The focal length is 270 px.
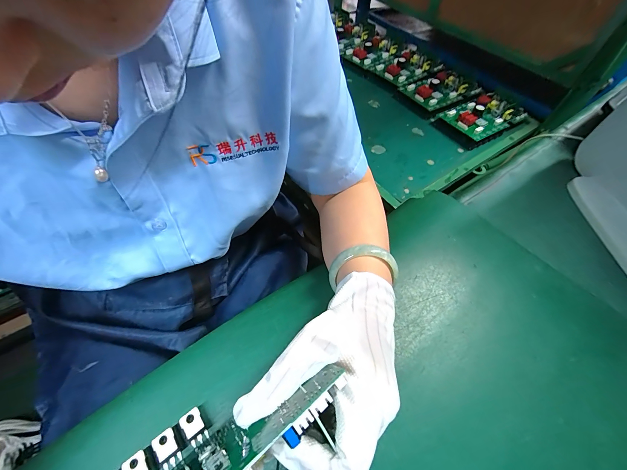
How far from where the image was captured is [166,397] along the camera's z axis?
0.772 feet

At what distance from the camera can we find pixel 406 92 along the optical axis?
0.722 meters

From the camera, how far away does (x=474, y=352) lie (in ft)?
0.928

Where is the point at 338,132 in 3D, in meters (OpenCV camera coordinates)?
(0.027, -0.110, 0.291)

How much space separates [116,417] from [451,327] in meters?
0.328

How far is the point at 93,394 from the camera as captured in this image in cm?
29.9

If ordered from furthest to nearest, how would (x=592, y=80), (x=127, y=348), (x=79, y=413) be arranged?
(x=592, y=80) > (x=127, y=348) > (x=79, y=413)

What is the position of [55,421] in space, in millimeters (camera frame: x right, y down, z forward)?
(-281, 203, 295)

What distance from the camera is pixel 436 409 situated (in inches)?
9.92

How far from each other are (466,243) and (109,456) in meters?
0.419

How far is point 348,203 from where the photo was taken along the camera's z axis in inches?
12.94

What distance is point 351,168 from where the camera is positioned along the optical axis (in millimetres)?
326

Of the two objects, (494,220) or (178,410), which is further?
(494,220)

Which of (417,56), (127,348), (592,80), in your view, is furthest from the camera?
(417,56)

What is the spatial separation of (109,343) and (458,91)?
89.3 centimetres

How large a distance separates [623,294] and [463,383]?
0.245 metres

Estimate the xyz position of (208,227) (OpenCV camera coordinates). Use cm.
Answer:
(-11.1, -0.8, 28.5)

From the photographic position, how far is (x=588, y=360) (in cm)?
27.3

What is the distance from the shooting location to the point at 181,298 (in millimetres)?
353

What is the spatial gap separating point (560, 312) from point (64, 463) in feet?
1.623

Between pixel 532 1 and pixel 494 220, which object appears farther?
pixel 532 1

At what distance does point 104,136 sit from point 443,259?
360mm

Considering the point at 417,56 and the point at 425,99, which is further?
the point at 417,56
